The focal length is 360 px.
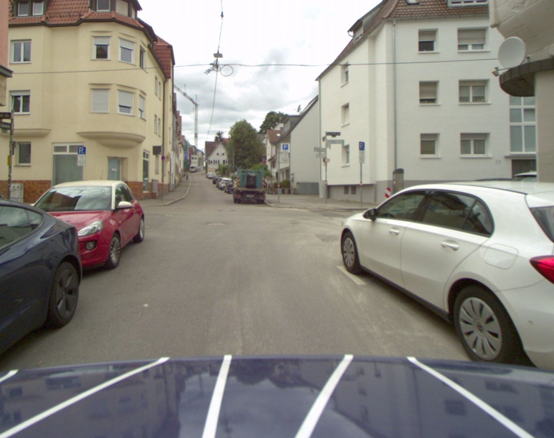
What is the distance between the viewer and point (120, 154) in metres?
20.2

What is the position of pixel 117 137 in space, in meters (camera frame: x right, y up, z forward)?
(-9.26, 4.61, 19.05)

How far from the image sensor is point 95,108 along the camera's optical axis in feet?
60.9

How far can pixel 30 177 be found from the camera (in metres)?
19.1

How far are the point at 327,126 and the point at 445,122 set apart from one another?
9.87 meters

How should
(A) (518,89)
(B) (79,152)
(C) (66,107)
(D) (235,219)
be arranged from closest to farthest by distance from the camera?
1. (A) (518,89)
2. (D) (235,219)
3. (B) (79,152)
4. (C) (66,107)

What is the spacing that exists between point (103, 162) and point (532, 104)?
1914 centimetres

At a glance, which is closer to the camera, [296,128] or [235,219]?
[235,219]

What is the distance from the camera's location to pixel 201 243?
8618 millimetres

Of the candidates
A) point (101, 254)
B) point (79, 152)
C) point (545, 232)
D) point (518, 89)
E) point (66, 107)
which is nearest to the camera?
point (545, 232)

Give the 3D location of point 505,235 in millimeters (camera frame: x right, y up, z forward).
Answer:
(1723, -103, 3076)

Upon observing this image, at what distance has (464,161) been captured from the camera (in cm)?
1966

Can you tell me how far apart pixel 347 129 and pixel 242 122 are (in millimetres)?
42070

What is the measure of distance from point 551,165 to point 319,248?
14.7 ft

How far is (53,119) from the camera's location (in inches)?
739

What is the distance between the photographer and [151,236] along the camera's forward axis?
31.3ft

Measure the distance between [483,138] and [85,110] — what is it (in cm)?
2154

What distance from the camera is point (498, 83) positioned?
271 inches

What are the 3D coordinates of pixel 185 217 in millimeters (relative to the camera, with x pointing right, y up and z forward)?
(-3643, 76, 13538)

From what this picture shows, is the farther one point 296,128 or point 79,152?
point 296,128

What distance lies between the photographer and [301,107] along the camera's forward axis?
144ft

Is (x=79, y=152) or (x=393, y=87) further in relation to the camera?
(x=393, y=87)

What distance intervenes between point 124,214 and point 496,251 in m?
5.48
